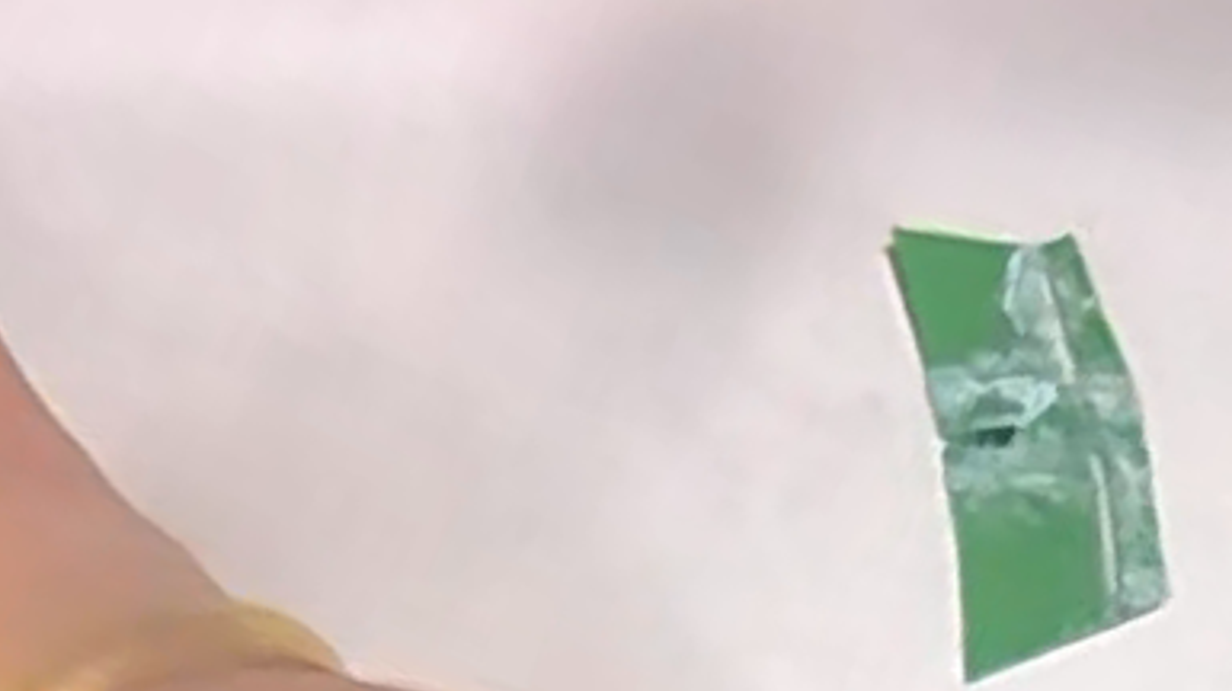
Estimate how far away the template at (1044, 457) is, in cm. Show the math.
Endpoints: (964, 233), (1041, 660)
Actual span ≈ 5.9 cm
Apparent span = √((1041 - 964)² + (660 - 233)²) = 434 px
Focal length ≈ 2060 px
Depth = focal length × actual span / apparent span = 2060 × 5.9 / 434 = 28.0 cm
